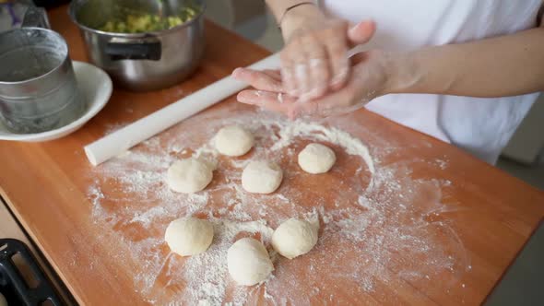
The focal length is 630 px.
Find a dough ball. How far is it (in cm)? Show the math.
Pixel: (189, 236)
Endpoints: (164, 238), (212, 233)
Apparent size = sqrt((212 - 164)**2 + (238 - 233)**2) = 48 px
Real size ~ 5.9 cm
Distance = focal length * real size / apparent size = 630 * 5.9 / 48 = 77.4 cm
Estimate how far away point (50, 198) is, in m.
0.84
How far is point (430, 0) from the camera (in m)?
0.83
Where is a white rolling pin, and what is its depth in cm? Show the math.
Pixel: (168, 116)
Endpoints: (87, 157), (278, 59)
Apparent size = sqrt((278 - 87)**2 + (157 - 59)**2) = 215 px
Real size ~ 31.8 cm
Distance = focal length * real size / apparent size = 630 * 31.8 / 215 = 93.2 cm
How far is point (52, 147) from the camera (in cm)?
90.9
